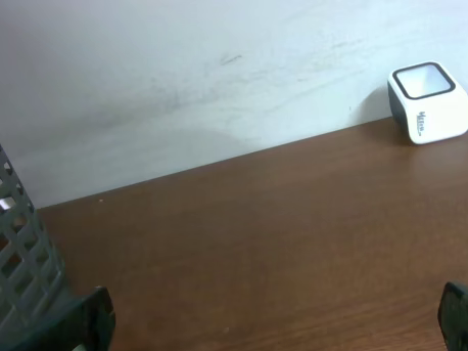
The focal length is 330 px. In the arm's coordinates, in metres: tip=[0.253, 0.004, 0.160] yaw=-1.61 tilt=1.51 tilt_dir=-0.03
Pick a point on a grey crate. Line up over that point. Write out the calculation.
Grey crate: at (6, 261)
Where the gripper would land: below the picture
Offset right in the picture: about -0.263 m
Offset up in the picture: about 0.154 m
Picture right, in the arm's axes = (cos(yaw), sin(yaw)) = (cos(-1.61), sin(-1.61)) = (-0.039, -0.999)
Picture up, in the arm's axes = (-sin(yaw), cos(yaw)) = (0.999, -0.039)
Move = offset right * picture right + offset up * picture up = -0.263 * (-0.039, -0.999) + 0.154 * (0.999, -0.039) = (0.164, 0.257) m
Goal = tip + move = (0.253, 0.004) + (0.164, 0.257) = (0.417, 0.261) m
Length of the move = sqrt(0.164^2 + 0.257^2) = 0.305 m
Lined up to begin with (within 0.02 m)? 0.305 >= 0.02, so no
